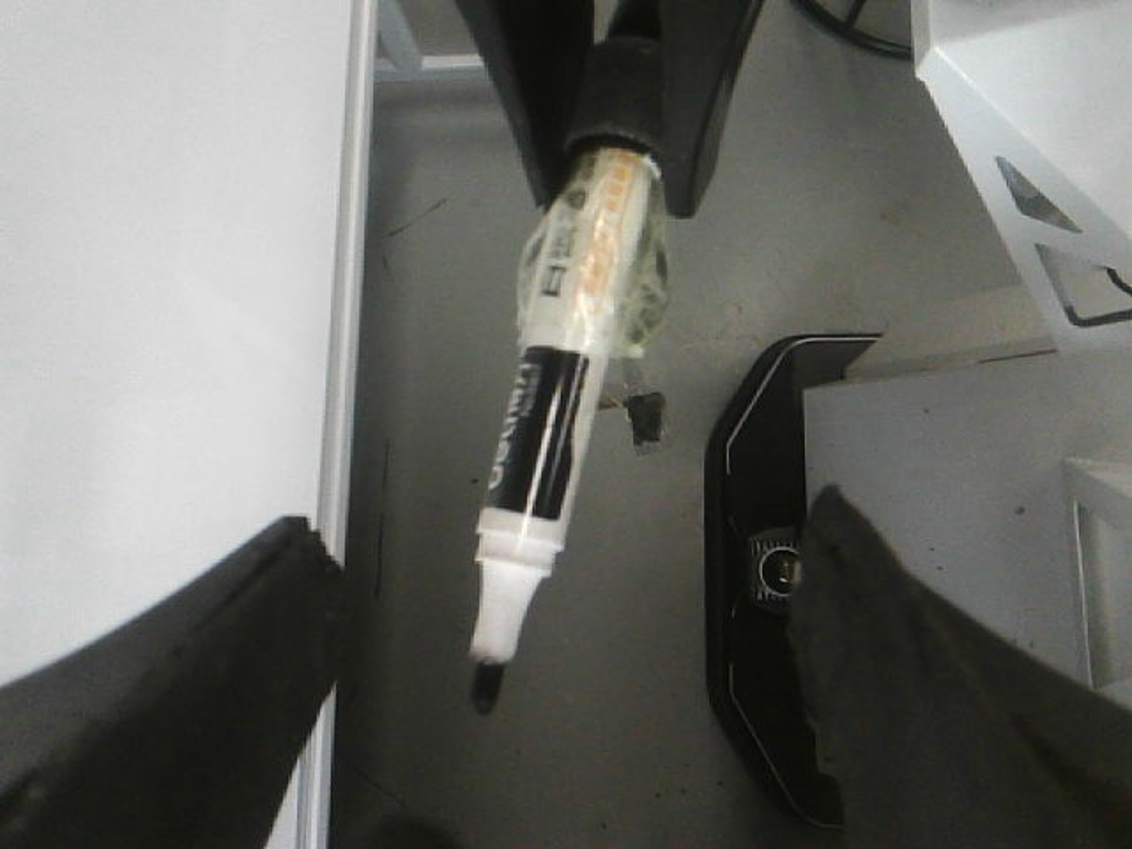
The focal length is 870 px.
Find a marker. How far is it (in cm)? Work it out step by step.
Location: (584, 246)
Edge pixels: (474, 657), (613, 148)
Size in the image = √((613 − 474)² + (657 − 148)²) = 528 px
Physical size ≈ 8.9 cm
Depth = focal length × physical size / size in the image = 870 × 8.9 / 528 = 14.7 cm
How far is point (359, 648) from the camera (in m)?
1.081
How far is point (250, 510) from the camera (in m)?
0.394
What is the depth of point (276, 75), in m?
0.430
